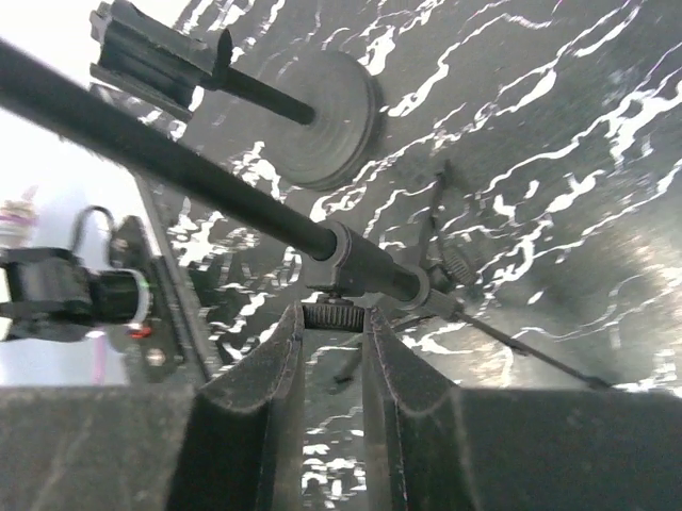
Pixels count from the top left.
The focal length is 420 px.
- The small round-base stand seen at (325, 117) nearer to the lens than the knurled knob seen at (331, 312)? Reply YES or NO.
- NO
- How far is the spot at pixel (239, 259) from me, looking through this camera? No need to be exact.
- 410 millimeters
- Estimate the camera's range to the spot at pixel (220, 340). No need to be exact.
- 422 millimeters
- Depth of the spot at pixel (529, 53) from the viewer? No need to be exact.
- 271 millimeters
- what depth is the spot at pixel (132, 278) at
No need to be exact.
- 466 millimeters
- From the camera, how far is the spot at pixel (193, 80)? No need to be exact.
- 199 millimeters
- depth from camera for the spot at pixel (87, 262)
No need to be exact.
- 575 millimeters
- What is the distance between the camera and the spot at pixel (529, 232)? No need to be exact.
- 268 millimeters
